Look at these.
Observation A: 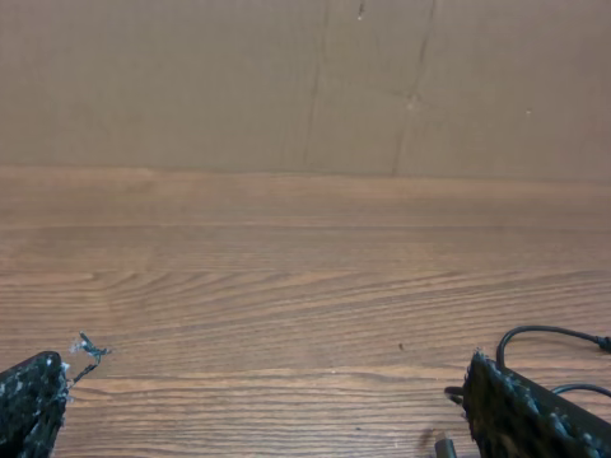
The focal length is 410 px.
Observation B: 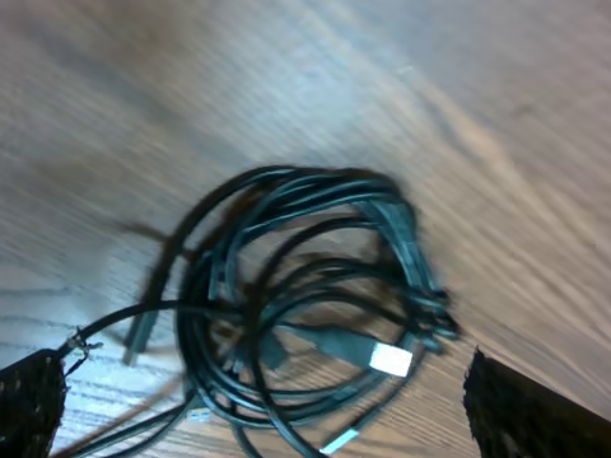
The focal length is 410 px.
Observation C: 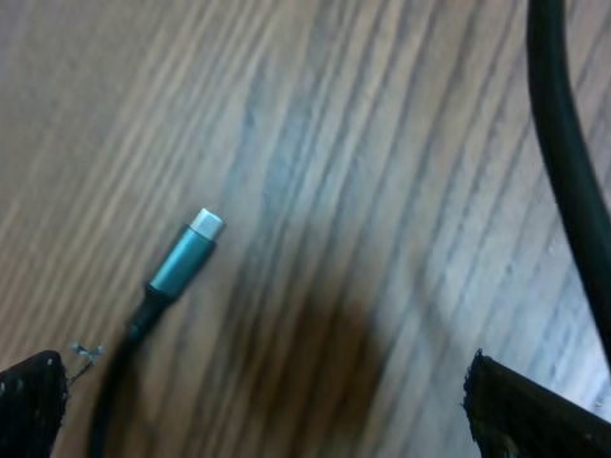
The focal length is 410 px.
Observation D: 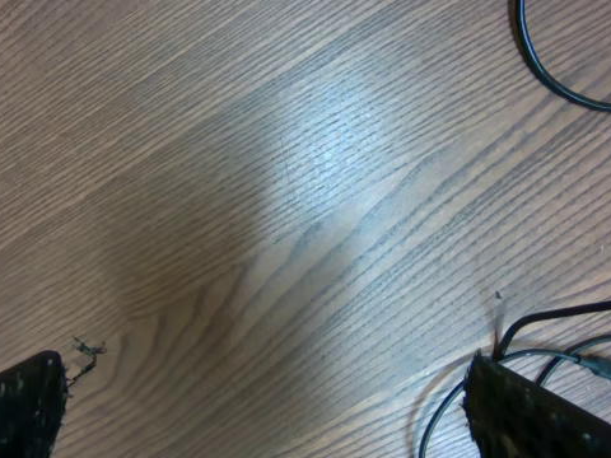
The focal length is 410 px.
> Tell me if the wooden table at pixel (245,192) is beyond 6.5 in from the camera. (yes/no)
yes
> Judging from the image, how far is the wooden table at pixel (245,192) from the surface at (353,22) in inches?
4.9
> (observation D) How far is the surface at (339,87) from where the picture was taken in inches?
10.2
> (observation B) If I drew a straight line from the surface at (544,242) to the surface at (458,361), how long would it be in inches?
3.2
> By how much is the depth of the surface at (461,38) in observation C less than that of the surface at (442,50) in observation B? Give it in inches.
2.3
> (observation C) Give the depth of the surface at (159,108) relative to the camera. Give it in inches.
5.1
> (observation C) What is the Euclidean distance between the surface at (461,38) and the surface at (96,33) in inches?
4.6
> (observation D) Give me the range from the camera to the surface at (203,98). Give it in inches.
10.1
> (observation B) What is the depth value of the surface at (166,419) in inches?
8.1
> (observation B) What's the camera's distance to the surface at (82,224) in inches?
6.6
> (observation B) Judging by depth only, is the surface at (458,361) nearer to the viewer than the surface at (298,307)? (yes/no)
no
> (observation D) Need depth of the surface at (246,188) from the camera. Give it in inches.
10.3
